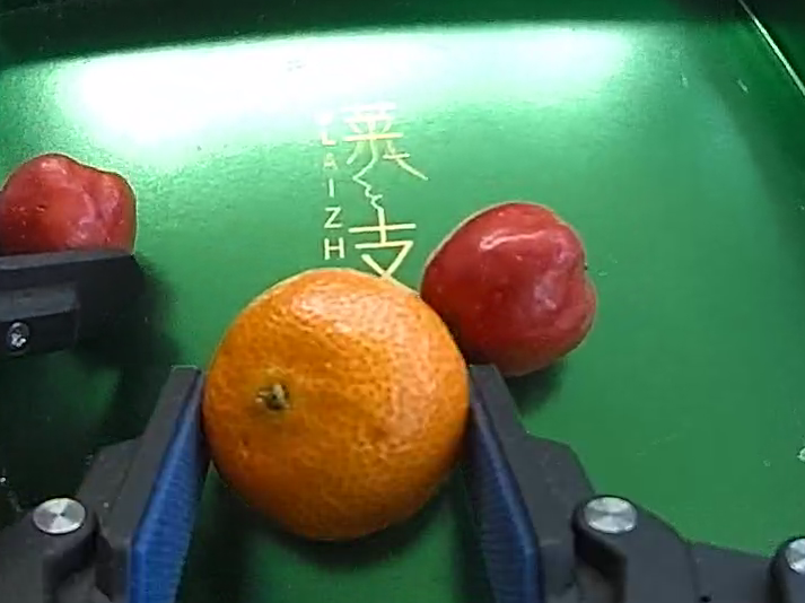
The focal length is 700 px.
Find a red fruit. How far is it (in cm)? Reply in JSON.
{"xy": [512, 288], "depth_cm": 12.3}
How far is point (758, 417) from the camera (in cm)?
12.6
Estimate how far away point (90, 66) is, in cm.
21.6
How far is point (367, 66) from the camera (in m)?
0.204
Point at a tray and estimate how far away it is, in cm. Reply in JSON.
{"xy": [692, 79], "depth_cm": 19.3}
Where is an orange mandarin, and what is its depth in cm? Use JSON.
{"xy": [337, 401], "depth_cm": 9.6}
